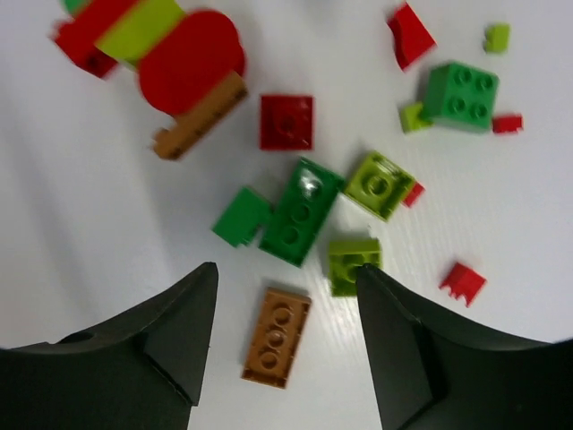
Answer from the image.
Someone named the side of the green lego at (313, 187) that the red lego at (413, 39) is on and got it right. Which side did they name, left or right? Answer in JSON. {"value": "right"}
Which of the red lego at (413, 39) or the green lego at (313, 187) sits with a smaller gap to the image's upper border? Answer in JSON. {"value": "the red lego"}
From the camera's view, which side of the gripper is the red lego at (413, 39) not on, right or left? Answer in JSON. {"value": "left"}
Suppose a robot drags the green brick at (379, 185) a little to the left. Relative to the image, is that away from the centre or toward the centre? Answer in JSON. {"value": "toward the centre"}
